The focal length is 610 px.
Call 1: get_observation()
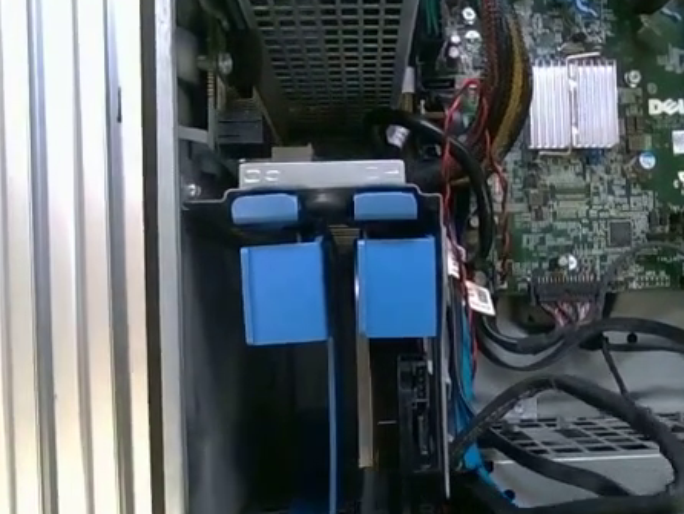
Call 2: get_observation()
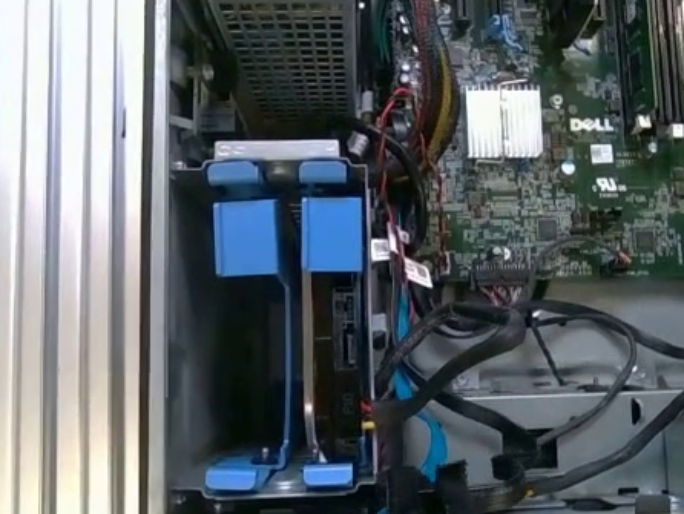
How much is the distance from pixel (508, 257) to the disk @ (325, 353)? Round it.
Approx. 7 in
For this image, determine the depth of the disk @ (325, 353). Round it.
Approx. 8 in
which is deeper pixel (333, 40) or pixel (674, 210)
Pixel (674, 210)
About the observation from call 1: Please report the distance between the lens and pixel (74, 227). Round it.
Approx. 12 in
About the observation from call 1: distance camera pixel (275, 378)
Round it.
Approx. 11 in
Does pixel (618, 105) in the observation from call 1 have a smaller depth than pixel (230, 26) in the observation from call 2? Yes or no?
No
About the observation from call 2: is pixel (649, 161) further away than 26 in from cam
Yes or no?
No
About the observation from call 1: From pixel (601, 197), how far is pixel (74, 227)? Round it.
Approx. 10 in
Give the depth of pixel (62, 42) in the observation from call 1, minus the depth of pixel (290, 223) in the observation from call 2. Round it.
4 in
